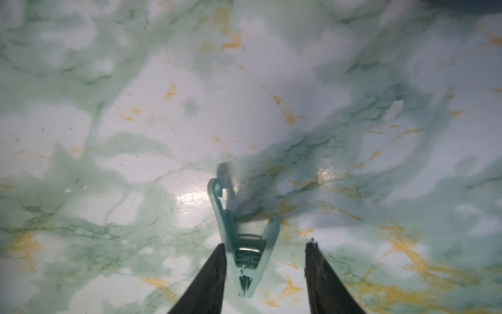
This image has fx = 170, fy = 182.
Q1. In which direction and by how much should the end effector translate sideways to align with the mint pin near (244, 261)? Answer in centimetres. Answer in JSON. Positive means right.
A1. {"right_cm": -1.1}

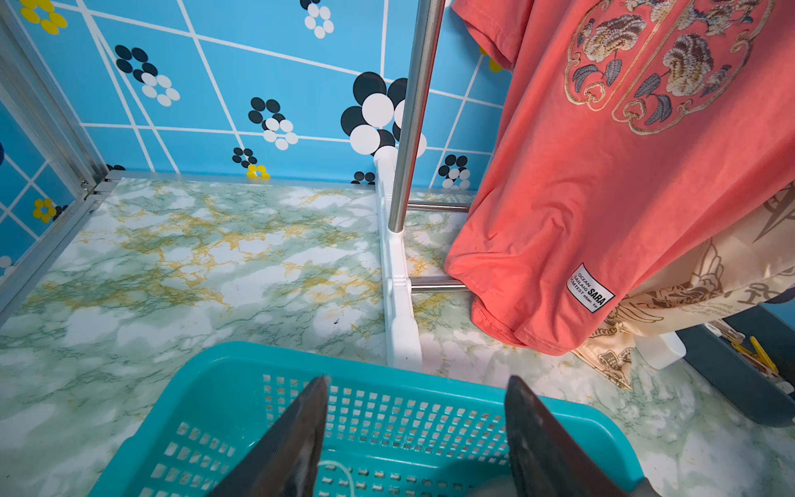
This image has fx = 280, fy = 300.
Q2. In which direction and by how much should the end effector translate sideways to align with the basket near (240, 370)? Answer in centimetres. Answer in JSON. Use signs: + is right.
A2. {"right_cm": -12.9}

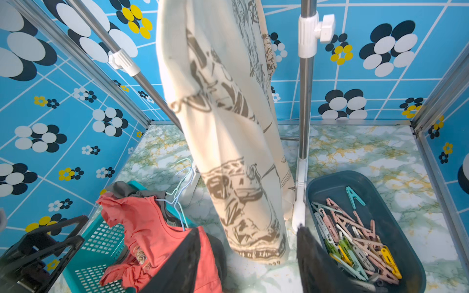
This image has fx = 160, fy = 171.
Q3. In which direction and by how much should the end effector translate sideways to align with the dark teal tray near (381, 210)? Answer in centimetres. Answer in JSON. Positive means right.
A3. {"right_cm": 31.8}

